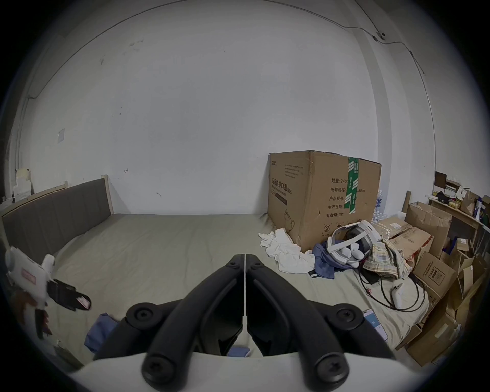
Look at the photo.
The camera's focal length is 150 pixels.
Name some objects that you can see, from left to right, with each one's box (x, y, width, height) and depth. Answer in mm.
white cloth: [258, 228, 57, 46]; 665 mm
large cardboard box: [268, 151, 113, 100]; 569 mm
blue cloth: [312, 241, 42, 38]; 518 mm
white VR headset: [326, 220, 55, 48]; 515 mm

